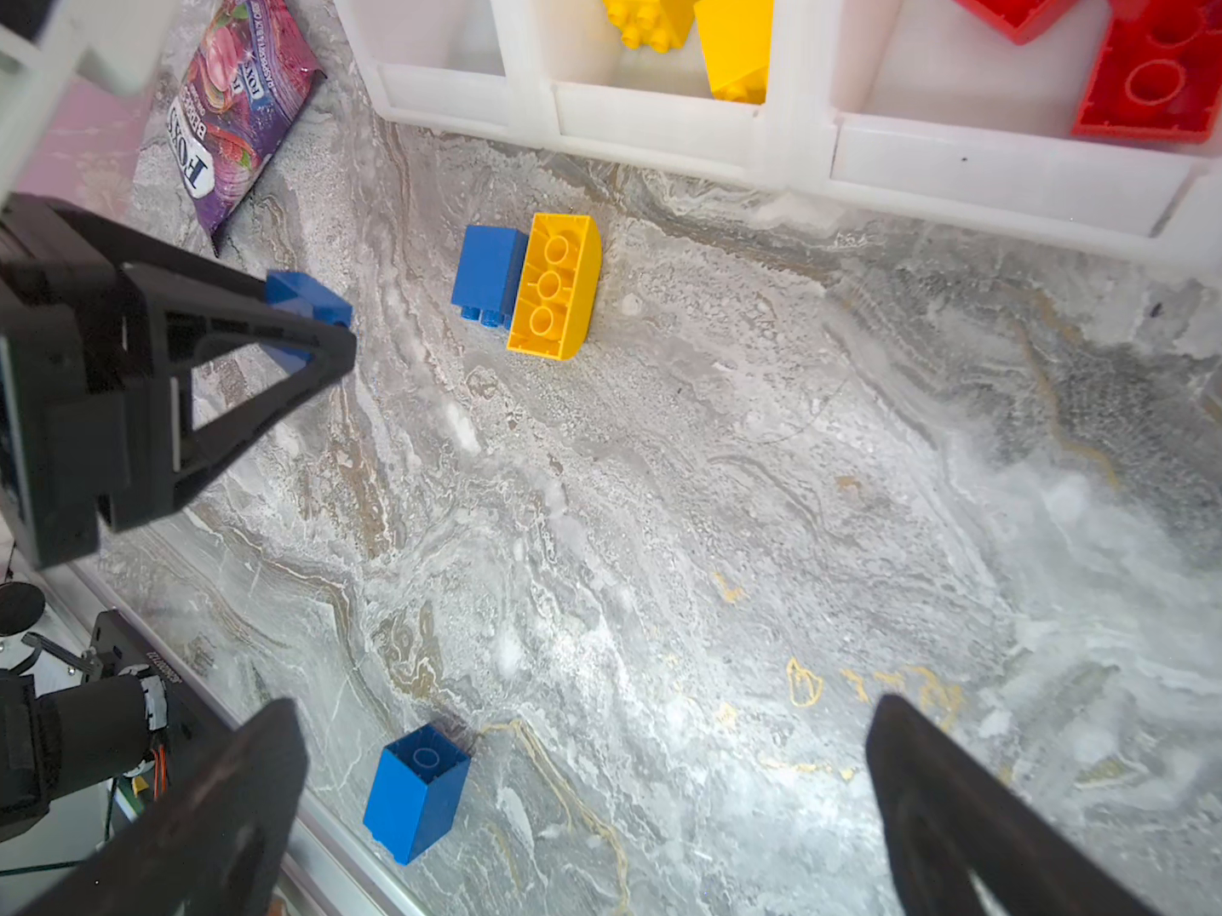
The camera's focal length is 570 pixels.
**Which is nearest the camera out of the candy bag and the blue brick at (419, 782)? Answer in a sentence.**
Of the candy bag and the blue brick at (419, 782), nearest the camera position is the blue brick.

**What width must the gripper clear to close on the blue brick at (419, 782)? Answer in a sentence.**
The width of the blue brick at (419, 782) is 1.7 inches.

